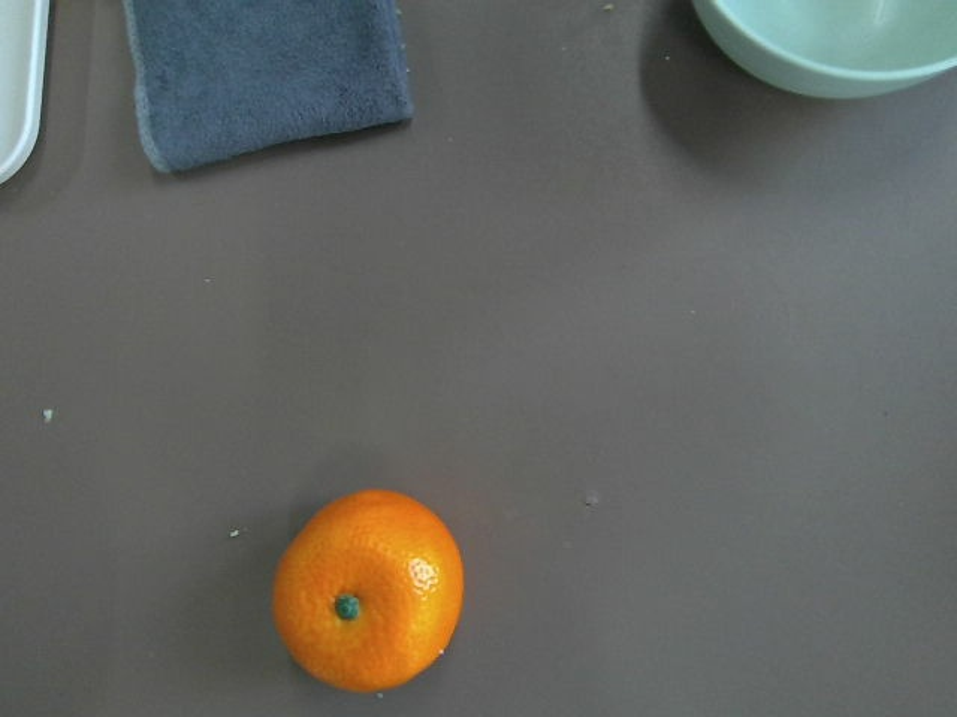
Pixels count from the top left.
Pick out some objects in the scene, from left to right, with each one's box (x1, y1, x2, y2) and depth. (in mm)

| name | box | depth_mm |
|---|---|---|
| white plastic tray | [0, 0, 49, 184] | 337 |
| blue cloth | [124, 0, 413, 172] | 315 |
| mint green bowl | [694, 0, 957, 99] | 289 |

